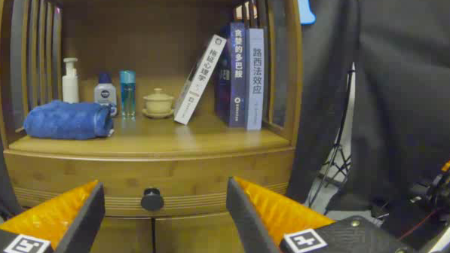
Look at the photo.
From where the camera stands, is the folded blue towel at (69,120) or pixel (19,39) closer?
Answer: Pretty sure it's the folded blue towel at (69,120).
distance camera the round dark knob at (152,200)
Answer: Roughly 35.7 cm.
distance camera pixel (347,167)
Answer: About 138.7 cm from the camera.
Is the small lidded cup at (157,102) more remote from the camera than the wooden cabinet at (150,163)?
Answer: yes
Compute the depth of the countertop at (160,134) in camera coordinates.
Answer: About 49.4 cm from the camera.
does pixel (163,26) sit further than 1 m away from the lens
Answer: no
